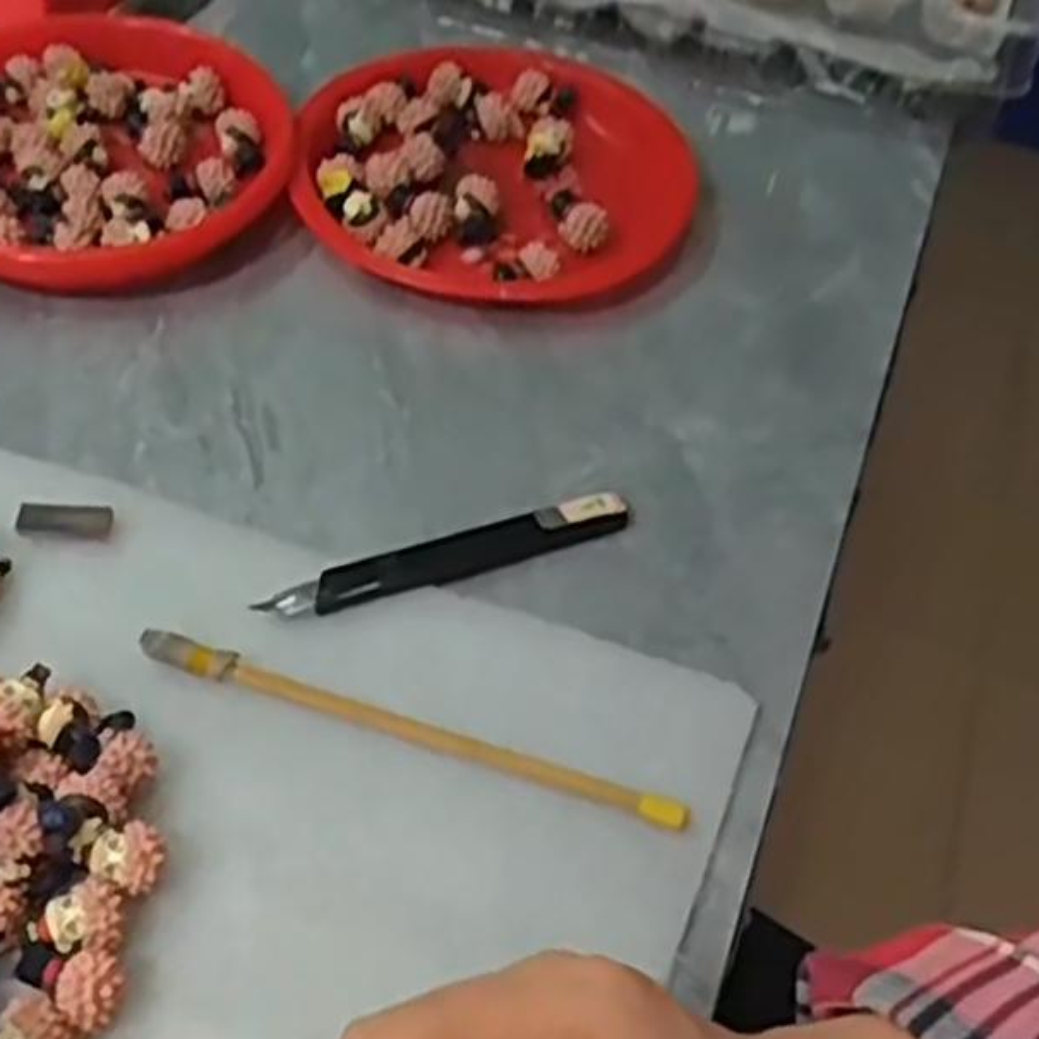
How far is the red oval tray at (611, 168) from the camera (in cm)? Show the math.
Edge pixels: (294, 149), (697, 200)
Real size ≈ 18.9 cm
Apparent size = √((697 − 294)² + (200 − 149)²) = 406 px
Focal length ≈ 1240 px
Distance = focal length × real size ÷ apparent size = 1240 × 18.9 ÷ 406 = 57.7 cm
